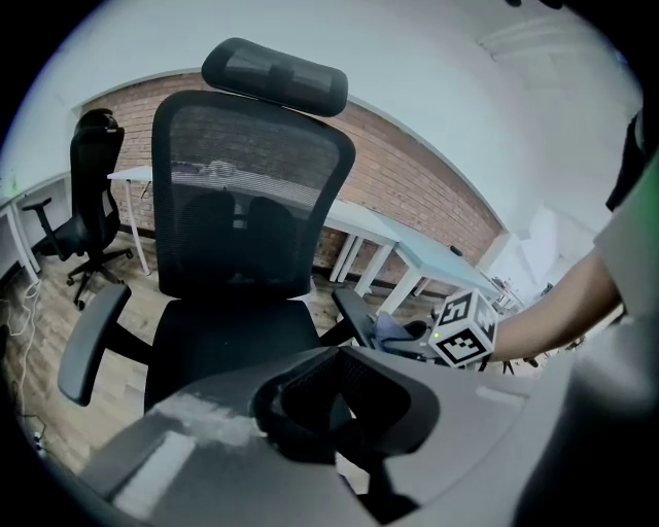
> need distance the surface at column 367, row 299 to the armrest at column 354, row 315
119 centimeters
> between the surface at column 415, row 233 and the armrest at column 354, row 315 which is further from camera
the surface at column 415, row 233
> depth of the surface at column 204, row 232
30 centimeters
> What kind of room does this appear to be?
An office or workspace
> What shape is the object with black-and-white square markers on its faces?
Roughly a cube
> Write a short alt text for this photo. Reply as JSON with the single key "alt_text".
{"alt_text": "Fisheye view of a black mesh chair with a headrest, with white tables and a brick wall behind it and a person's arm at the right"}
